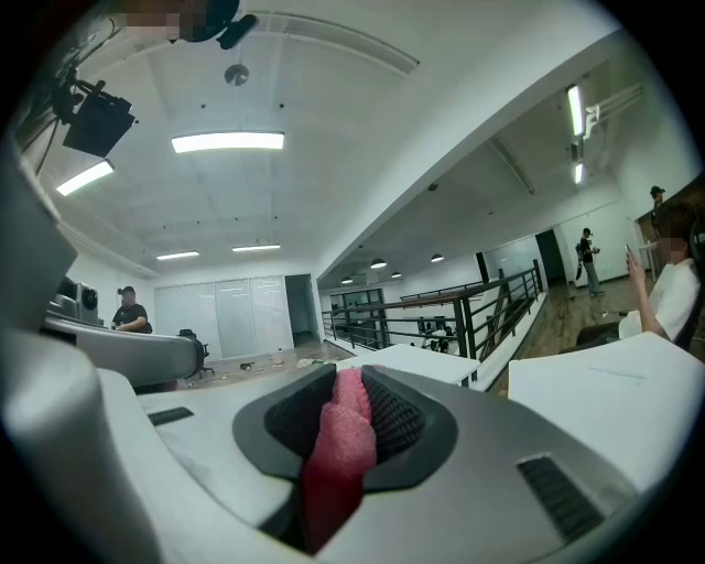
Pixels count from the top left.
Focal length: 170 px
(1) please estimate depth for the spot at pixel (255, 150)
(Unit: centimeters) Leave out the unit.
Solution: 197.2
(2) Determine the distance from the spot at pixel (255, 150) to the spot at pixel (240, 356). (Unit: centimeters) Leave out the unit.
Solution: 510.7
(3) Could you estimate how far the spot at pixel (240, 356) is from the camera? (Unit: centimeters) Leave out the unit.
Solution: 410.9
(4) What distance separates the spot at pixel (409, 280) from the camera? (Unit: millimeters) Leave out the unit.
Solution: 6722
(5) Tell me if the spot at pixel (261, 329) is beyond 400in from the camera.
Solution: No.
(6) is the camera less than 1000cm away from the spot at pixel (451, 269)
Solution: Yes.
